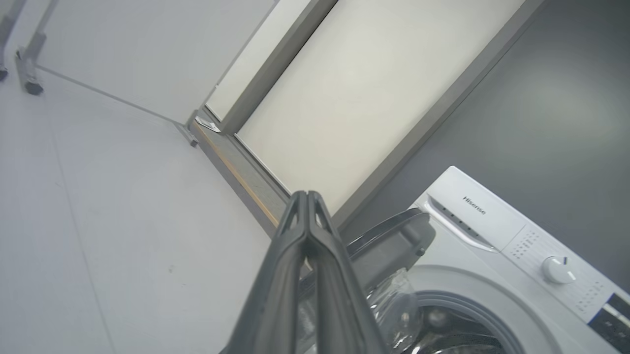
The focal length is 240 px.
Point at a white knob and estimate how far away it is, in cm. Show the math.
Pixel: (556, 269)
Opposite edges: (551, 256), (563, 284)
Apparent size = sqrt((563 - 551)^2 + (284 - 256)^2) = 30 px
True size ≈ 6.0 cm
Depth = focal length * true size / apparent size = 240 * 6.0 / 30 = 48.0 cm
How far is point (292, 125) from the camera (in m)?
1.91
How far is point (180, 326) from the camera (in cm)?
74.4
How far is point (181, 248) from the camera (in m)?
1.01
